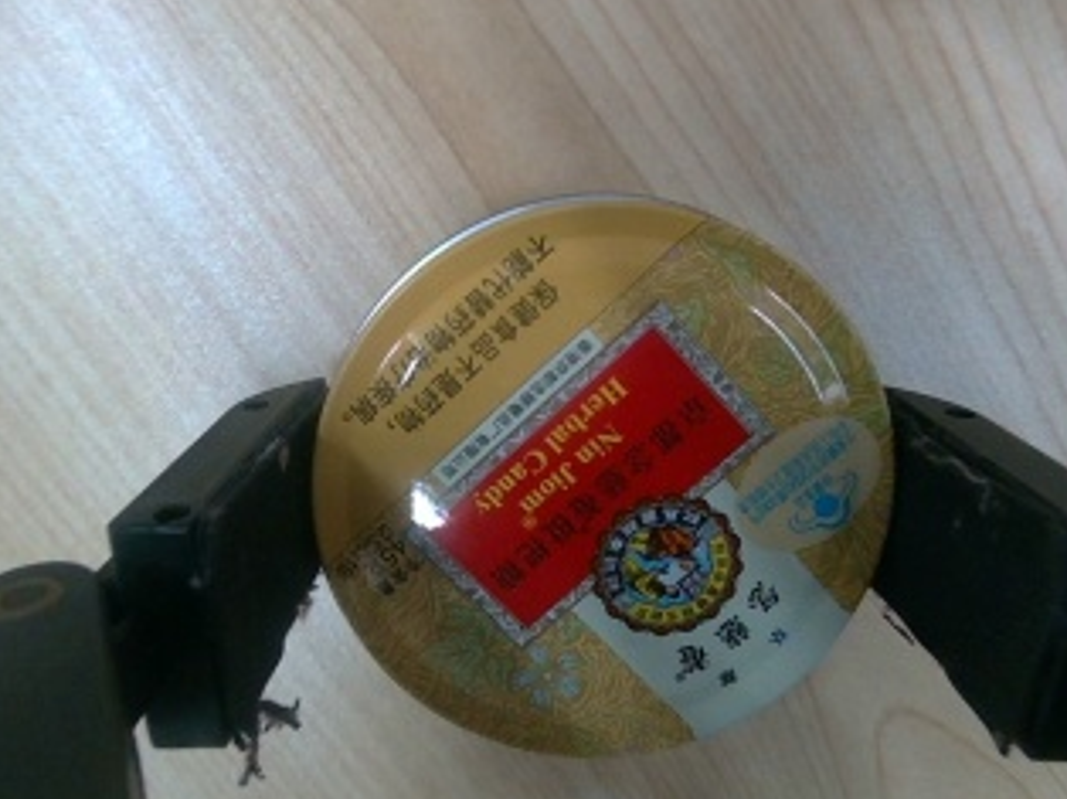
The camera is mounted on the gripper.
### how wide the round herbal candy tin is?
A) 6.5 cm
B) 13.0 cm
A)

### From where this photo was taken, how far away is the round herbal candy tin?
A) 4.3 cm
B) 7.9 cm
B)

